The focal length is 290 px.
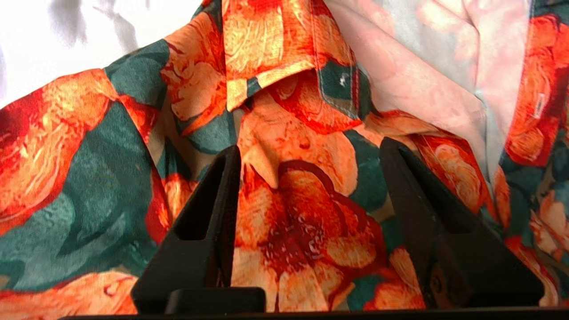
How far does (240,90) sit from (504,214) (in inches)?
8.02

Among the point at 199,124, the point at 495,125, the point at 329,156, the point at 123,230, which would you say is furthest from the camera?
the point at 495,125

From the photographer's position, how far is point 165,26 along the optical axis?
0.174 metres

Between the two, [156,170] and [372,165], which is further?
[372,165]

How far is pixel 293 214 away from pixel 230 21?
11.4 cm

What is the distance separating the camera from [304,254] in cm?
16.2

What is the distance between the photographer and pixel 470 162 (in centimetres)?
21.0

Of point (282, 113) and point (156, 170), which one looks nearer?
point (156, 170)

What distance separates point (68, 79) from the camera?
0.439ft

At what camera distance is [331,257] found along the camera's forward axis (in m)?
0.163

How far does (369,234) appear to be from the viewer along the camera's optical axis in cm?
17.6

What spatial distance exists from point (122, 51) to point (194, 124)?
5.9 centimetres

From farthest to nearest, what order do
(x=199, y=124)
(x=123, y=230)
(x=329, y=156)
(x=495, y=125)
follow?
(x=495, y=125) > (x=329, y=156) > (x=199, y=124) > (x=123, y=230)

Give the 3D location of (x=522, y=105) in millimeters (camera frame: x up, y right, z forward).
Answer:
(47, 184, 220)

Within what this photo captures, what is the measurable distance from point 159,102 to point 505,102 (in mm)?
257

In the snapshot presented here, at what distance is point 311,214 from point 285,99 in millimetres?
73

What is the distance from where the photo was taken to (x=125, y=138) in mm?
139

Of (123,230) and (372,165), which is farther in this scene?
(372,165)

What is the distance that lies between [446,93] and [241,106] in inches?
6.72

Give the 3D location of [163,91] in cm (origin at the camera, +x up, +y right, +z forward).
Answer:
(3.8, -6.2, 14.8)

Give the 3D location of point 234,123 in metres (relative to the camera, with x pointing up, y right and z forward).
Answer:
(0.025, -0.029, 0.167)

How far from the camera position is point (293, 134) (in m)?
0.182

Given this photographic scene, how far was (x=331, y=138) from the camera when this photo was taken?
0.191 metres
